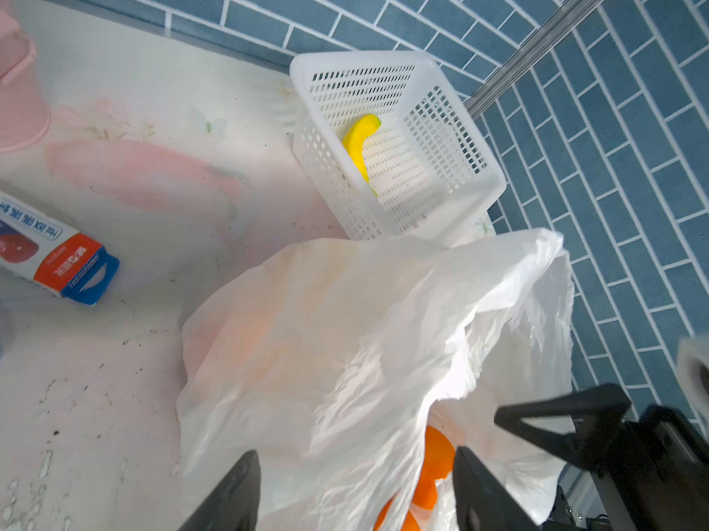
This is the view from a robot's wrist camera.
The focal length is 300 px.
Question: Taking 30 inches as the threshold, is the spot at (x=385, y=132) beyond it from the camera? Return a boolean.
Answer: false

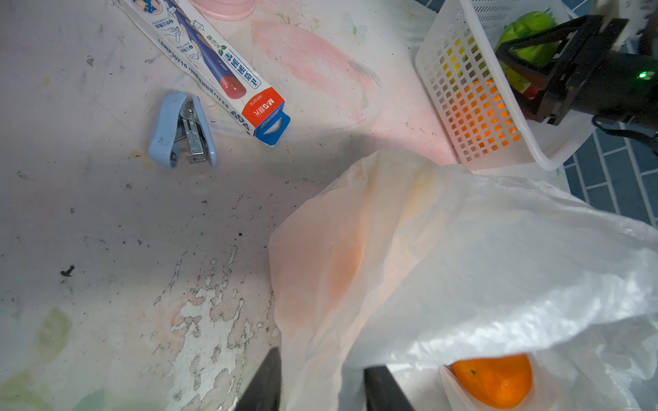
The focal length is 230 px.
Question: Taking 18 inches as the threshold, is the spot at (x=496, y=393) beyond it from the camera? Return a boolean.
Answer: false

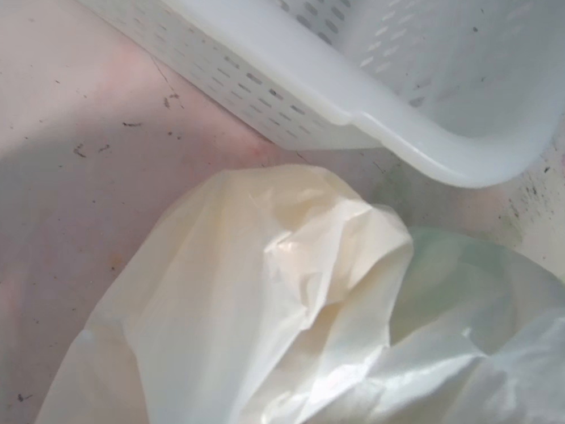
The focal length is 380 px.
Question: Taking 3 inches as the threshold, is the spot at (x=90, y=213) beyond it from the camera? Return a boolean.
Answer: true

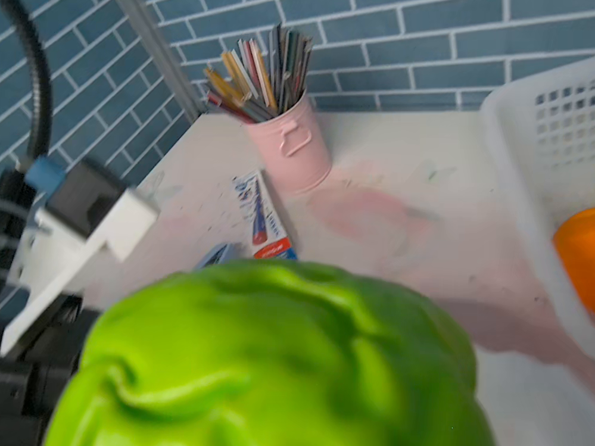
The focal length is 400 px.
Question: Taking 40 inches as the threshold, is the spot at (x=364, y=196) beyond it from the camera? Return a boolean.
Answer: false

